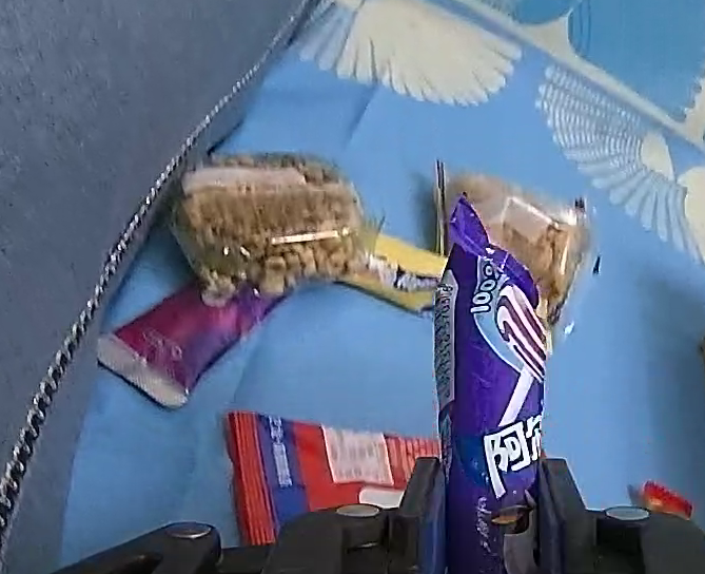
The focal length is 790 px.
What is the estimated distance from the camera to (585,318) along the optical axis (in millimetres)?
419

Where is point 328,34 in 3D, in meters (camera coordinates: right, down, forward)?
(-0.021, -0.180, 0.544)

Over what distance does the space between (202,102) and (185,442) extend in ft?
0.438

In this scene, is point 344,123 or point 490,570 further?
point 344,123

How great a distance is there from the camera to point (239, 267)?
29.8 centimetres

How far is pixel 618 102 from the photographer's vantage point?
0.614 meters

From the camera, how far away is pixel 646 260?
1.637 ft

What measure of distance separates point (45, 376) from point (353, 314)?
16.1cm

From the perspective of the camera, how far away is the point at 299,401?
29.3cm

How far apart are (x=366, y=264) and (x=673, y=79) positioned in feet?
1.349

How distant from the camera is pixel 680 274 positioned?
0.507 m

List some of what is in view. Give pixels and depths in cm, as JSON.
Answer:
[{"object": "blue sheet", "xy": [350, 417], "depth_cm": 29.7}, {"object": "purple snack pack", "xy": [491, 387], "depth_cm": 14.7}]

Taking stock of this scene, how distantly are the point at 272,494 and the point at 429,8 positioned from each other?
0.461m

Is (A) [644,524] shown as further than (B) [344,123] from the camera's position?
No

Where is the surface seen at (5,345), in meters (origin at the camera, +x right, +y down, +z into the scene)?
(-0.078, 0.013, 0.162)

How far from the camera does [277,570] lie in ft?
0.283

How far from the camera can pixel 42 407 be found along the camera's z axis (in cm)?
20.0

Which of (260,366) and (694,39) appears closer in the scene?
(260,366)
